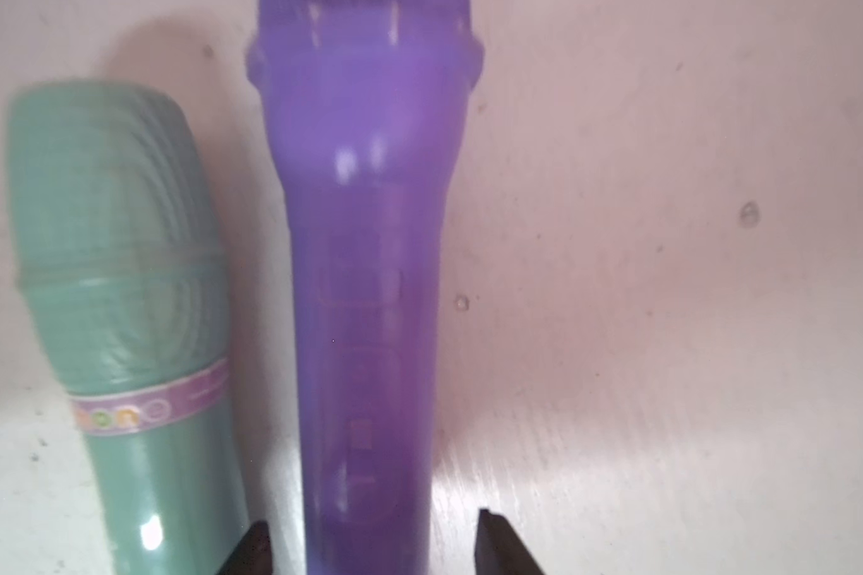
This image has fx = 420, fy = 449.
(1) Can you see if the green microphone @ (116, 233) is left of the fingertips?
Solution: Yep.
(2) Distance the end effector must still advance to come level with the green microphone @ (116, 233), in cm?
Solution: Approximately 2.1 cm.
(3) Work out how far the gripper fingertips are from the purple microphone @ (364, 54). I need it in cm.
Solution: Approximately 9.3 cm.
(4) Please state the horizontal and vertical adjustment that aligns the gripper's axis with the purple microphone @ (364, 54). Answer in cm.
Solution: Left 0.2 cm, then up 9.1 cm.
